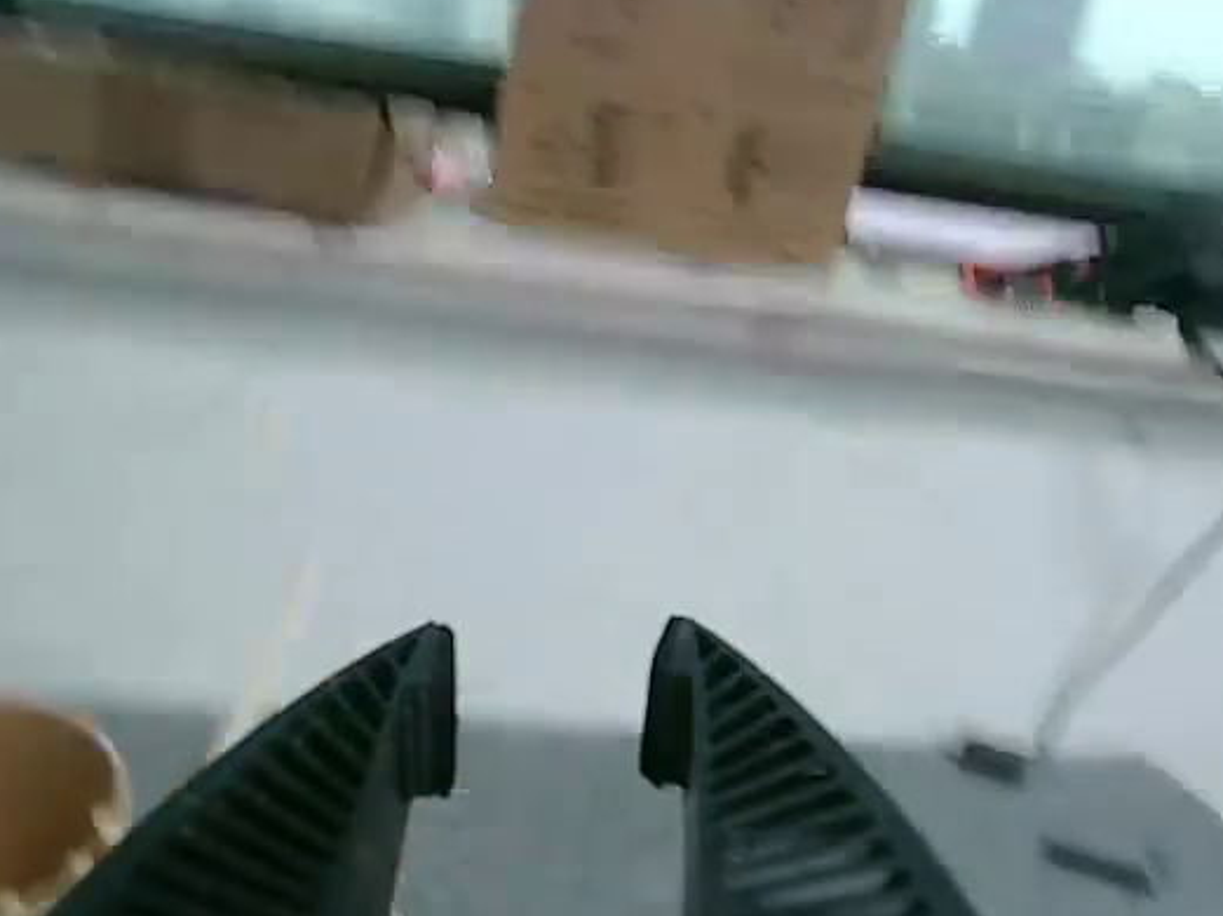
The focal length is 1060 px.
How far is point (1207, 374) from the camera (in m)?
0.525
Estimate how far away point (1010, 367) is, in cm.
52.0
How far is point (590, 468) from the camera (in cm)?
52.7
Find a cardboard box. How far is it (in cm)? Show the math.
Pixel: (719, 64)
Endpoints: (517, 19), (884, 90)
Size in pixels = sqrt((884 - 517)**2 + (90 - 19)**2) = 374 px
Actual size ~ 16.7 cm
Distance from the camera = focal length * actual size / size in pixels = 1060 * 16.7 / 374 = 47.3 cm
